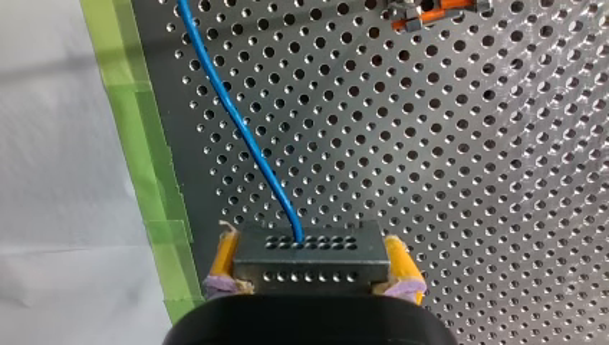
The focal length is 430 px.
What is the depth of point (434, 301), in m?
0.417
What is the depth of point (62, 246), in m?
0.439
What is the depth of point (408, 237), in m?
0.388
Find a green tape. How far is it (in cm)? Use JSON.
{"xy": [135, 144], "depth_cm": 37.5}
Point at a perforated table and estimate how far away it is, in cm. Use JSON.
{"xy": [444, 178], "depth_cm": 36.2}
